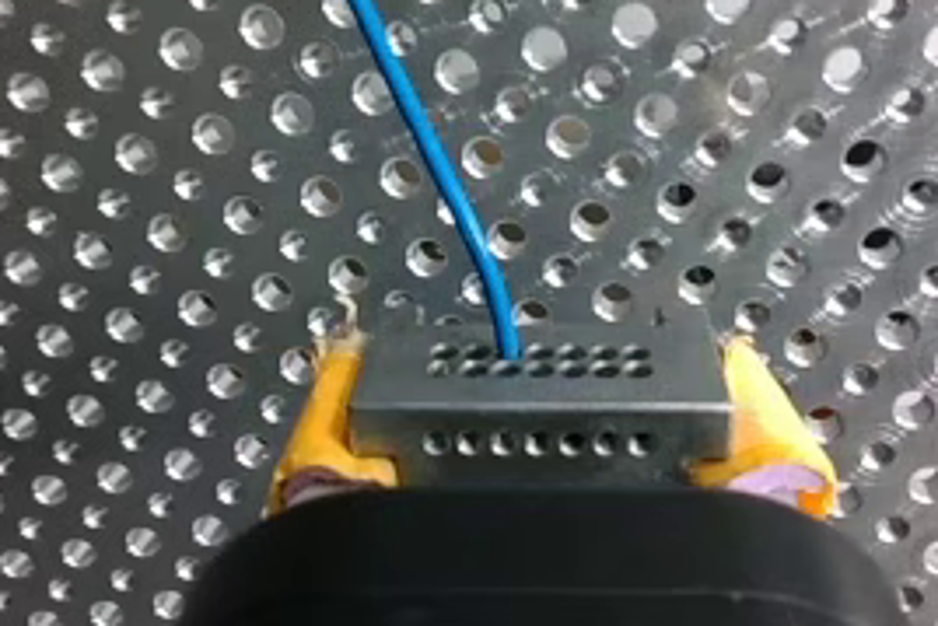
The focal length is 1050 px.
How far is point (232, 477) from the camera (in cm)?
27.3
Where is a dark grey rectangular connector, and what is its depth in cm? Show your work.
Location: (603, 410)
Edges: (351, 408), (729, 402)
Span in the image = sqrt((729 - 351)**2 + (408 - 402)**2) = 378 px
Physical span ~ 4.0 cm
Depth = focal length * physical span / span in the image = 1050 * 4.0 / 378 = 11.1 cm
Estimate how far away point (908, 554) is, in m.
0.254
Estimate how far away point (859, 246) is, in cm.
23.2
